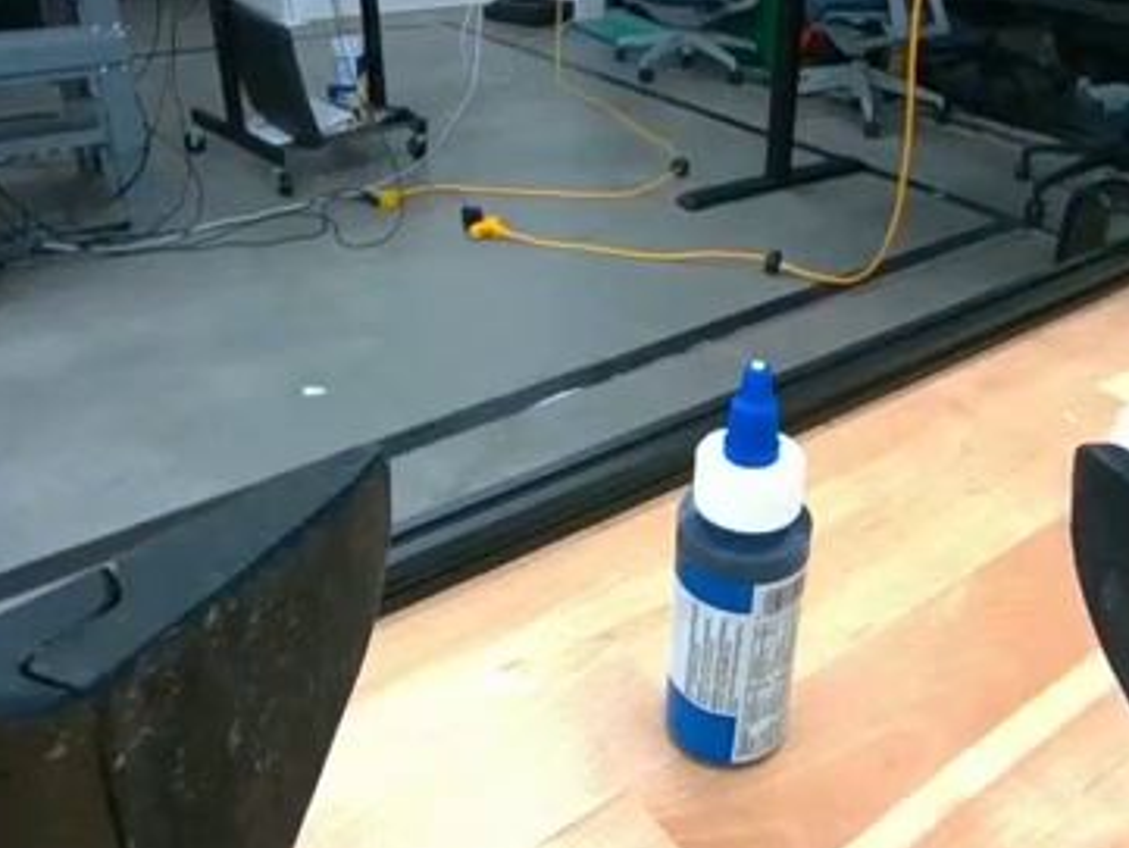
The image puts the blue-capped bottle at column 742, row 517 at a depth of 10 in.
